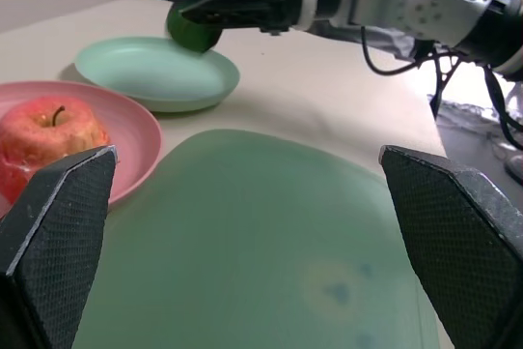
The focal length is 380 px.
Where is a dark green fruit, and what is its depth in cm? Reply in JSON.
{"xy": [192, 34], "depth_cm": 36.2}
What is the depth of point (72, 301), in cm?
7.1
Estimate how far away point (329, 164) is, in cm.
34.9
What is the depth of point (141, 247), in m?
0.238
